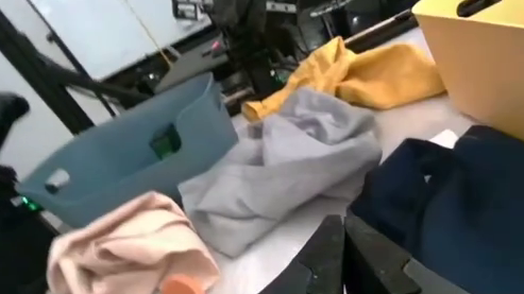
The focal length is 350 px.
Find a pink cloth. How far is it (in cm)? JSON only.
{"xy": [113, 259], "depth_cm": 33.0}
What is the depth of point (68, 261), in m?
0.362
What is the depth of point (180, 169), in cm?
43.2
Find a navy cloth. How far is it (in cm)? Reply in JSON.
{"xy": [479, 205], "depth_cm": 25.0}
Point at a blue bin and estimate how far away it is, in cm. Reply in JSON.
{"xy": [108, 160], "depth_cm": 57.6}
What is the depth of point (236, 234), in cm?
34.9
